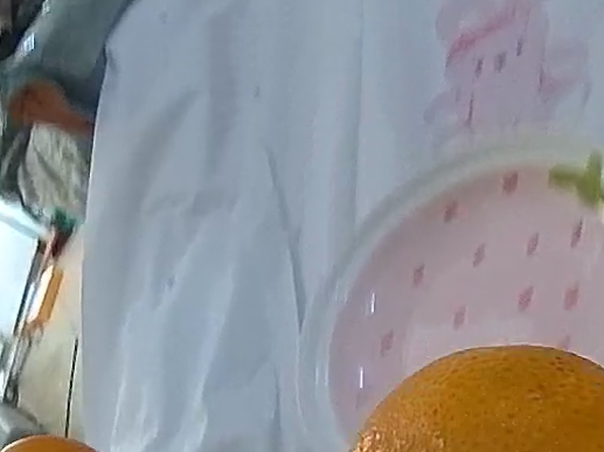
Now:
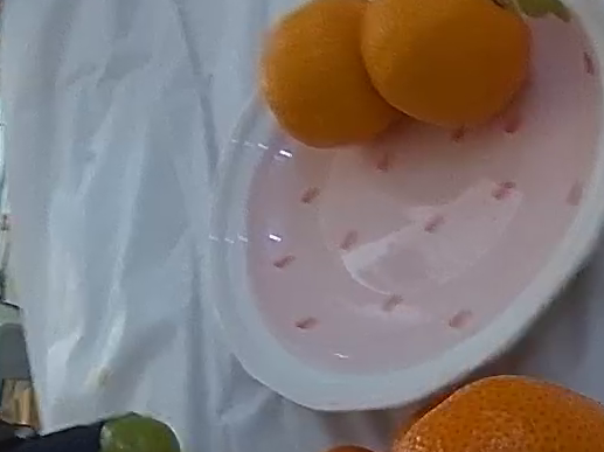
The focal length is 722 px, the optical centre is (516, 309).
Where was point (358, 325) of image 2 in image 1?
out of view
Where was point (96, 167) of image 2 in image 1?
[177, 291]
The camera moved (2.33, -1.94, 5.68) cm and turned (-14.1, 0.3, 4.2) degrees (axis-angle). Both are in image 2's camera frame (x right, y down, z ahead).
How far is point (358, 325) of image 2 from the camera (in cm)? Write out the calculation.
In image 1: out of view, so can't triangulate
Depth by eye ≈ 27.4 cm
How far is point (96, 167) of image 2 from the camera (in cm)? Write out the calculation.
In image 1: (177, 291)
Lens distortion: too large to triangulate
Depth by eye ≈ 41.3 cm
